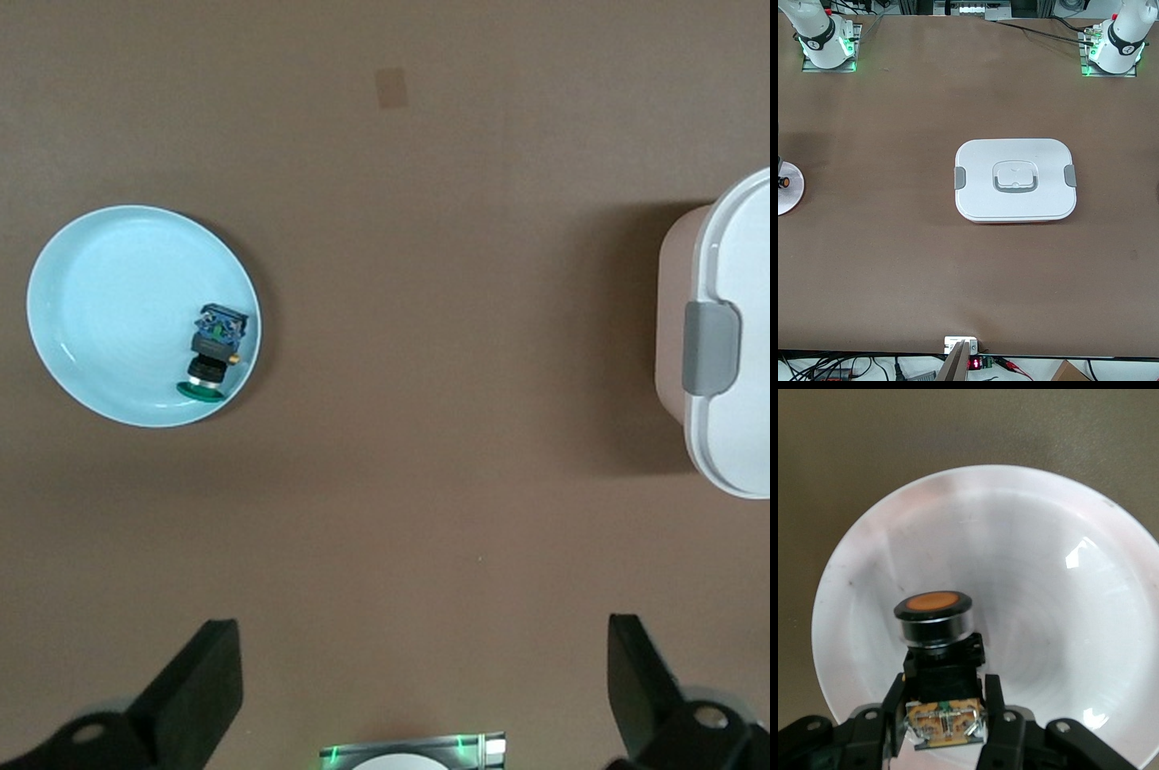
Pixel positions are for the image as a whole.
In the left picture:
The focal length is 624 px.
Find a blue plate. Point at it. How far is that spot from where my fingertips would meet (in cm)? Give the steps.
Where the fingertips would meet: at (428, 627), depth ≈ 16.4 cm
Blue plate: at (93, 307), depth ≈ 51.9 cm
Forward = object depth − fingertip depth = 51.9 − 16.4 = 35.5 cm
Right of the fingertips ≈ -30.4 cm
Down from the fingertips ≈ -13.4 cm
Total distance = √(forward² + right² + down²) = √(35.5² + (-30.4)² + (-13.4)²) = 48.6 cm
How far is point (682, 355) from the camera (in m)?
0.443
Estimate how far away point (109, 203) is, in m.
0.502
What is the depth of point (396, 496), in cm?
59.2
